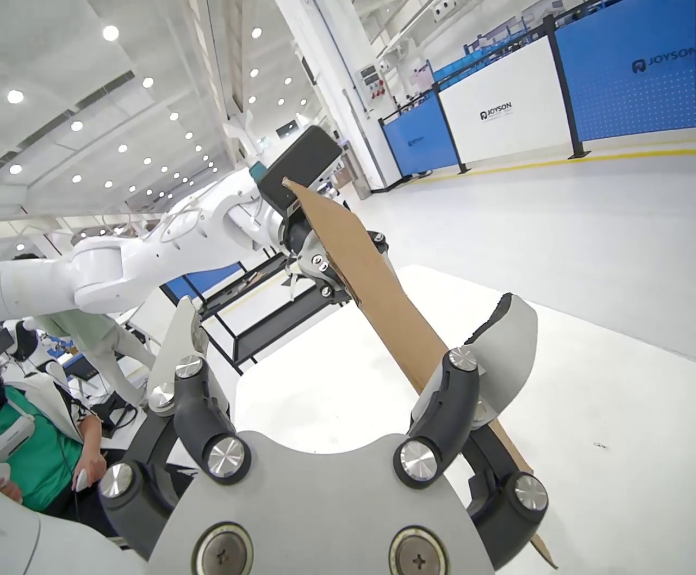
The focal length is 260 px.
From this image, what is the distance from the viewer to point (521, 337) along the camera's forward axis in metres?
0.081

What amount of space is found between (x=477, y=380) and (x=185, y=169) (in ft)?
22.775

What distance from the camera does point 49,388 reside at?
89.1 centimetres

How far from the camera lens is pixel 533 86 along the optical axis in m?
2.007

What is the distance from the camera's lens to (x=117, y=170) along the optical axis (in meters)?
5.166

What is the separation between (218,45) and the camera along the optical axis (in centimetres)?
407.6

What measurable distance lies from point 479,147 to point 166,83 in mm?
5064

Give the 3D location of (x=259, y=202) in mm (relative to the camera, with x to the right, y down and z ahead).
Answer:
(-80, -101, 322)

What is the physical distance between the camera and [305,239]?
0.918ft

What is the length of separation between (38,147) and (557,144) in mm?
6727

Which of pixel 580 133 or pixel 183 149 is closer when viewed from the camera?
pixel 580 133

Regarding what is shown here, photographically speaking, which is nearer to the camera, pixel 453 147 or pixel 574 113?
pixel 574 113

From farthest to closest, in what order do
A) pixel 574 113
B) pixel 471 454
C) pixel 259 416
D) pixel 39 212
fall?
pixel 39 212
pixel 574 113
pixel 259 416
pixel 471 454

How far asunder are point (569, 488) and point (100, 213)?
24.233ft

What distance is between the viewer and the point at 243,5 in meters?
3.332

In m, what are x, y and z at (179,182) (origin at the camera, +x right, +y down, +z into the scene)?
(-3.193, -2.281, 5.783)

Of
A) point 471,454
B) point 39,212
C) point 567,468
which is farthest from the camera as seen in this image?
point 39,212

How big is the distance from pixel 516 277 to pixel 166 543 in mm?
1807

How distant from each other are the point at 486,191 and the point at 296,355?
268.8 centimetres

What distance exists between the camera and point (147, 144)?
5093 mm

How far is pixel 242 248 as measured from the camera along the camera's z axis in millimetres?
372

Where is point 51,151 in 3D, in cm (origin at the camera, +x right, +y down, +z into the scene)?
(-432.2, -218.7, 399.4)

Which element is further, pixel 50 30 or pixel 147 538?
pixel 50 30
